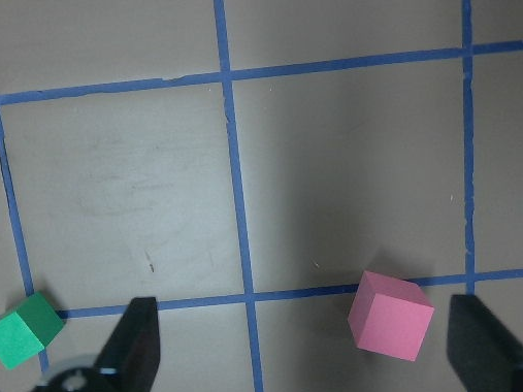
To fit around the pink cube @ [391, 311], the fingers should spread 75 mm.
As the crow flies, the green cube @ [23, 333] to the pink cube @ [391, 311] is 360 mm.
